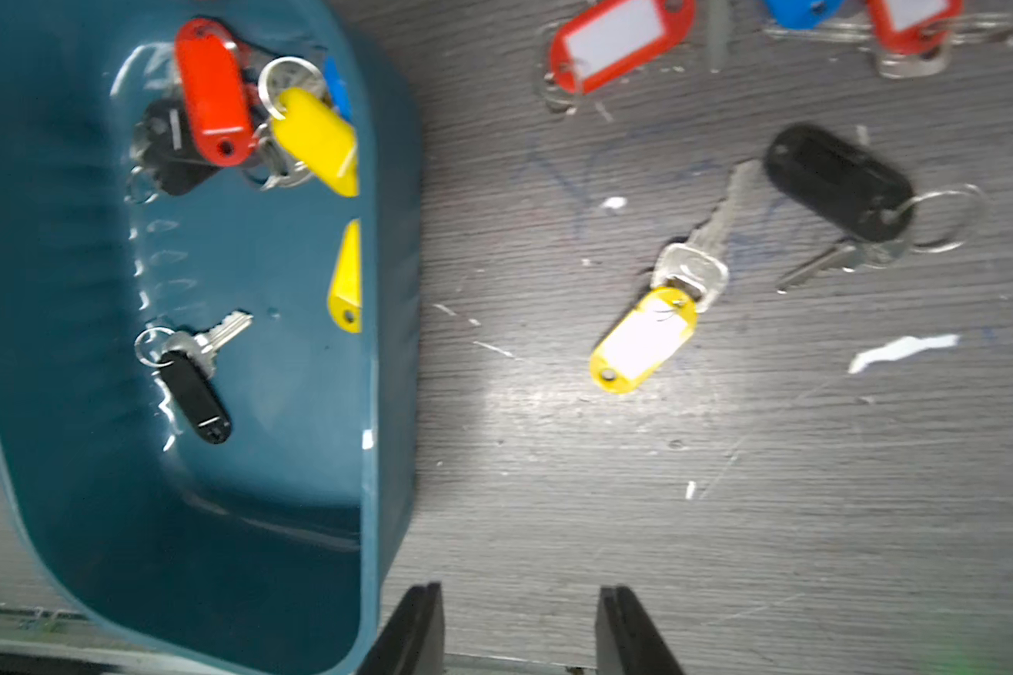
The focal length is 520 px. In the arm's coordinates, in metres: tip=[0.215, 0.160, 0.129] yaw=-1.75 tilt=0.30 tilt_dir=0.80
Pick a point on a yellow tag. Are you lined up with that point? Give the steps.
Yellow tag: pixel (656, 329)
Spot straight below the gripper: (612, 361)
Gap right in the image ≈ 0.016 m
Gap up in the image ≈ 0.015 m
Image right, in the arm's axes = (cos(yaw), sin(yaw)) = (cos(-1.75), sin(-1.75)) = (-0.178, -0.984)
Image up, in the arm's axes = (-sin(yaw), cos(yaw)) = (0.984, -0.178)
Move = gap right * image right + gap up * image up = 0.016 * (-0.178, -0.984) + 0.015 * (0.984, -0.178) = (0.012, -0.018) m
New position = tip + move = (0.215, 0.160) + (0.012, -0.018) = (0.227, 0.142) m
Length of the move = sqrt(0.012^2 + (-0.018)^2) = 0.022 m
Lined up (within 0.02 m)? 0.022 >= 0.02, so no
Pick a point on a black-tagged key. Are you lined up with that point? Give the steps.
Black-tagged key: pixel (825, 172)
Spot straight below the gripper: (612, 361)
Gap right in the image ≈ 0.066 m
Gap up in the image ≈ 0.069 m
Image right, in the arm's axes = (cos(yaw), sin(yaw)) = (cos(-1.75), sin(-1.75)) = (-0.178, -0.984)
Image up, in the arm's axes = (-sin(yaw), cos(yaw)) = (0.984, -0.178)
Move = gap right * image right + gap up * image up = 0.066 * (-0.178, -0.984) + 0.069 * (0.984, -0.178) = (0.056, -0.077) m
New position = tip + move = (0.215, 0.160) + (0.056, -0.077) = (0.271, 0.083) m
Length of the move = sqrt(0.056^2 + (-0.077)^2) = 0.095 m
Lined up (within 0.02 m)? 0.095 >= 0.02, so no
